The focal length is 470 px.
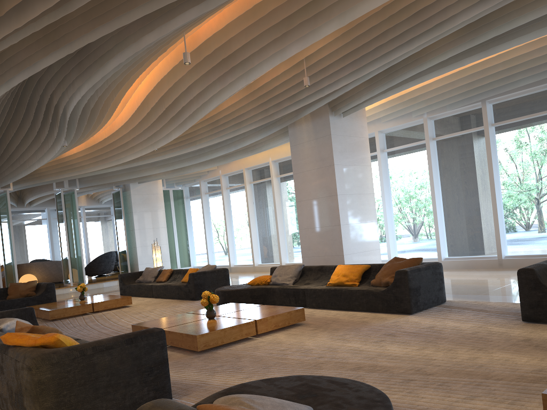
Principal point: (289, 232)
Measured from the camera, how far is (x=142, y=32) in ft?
17.6

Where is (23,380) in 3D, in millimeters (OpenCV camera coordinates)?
(-1765, 986, 3142)

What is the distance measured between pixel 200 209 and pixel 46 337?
15.4 meters

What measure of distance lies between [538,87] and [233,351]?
7960 millimetres

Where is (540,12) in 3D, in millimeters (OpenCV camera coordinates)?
(3041, -2671, 5740)

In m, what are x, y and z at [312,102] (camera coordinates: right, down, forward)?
(0.43, -2.50, 9.09)

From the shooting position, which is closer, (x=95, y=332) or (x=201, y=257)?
(x=95, y=332)

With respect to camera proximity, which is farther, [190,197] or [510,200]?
[190,197]

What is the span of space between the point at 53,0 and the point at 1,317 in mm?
3863

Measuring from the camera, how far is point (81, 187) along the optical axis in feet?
53.7

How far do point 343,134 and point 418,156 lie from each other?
235 centimetres

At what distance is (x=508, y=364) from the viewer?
3.67 meters

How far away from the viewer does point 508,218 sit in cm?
988

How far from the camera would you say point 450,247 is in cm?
1089

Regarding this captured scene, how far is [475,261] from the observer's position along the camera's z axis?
10.2 m

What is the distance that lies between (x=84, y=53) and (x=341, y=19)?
3.33 metres

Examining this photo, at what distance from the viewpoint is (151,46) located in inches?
232

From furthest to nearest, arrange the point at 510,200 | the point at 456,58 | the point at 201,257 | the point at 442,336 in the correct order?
the point at 201,257
the point at 510,200
the point at 456,58
the point at 442,336

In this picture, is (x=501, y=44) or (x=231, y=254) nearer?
(x=501, y=44)

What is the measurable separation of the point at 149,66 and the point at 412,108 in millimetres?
5960

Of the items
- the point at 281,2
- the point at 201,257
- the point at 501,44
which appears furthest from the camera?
the point at 201,257

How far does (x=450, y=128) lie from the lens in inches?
419

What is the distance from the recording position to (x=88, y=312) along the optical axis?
30.4 ft
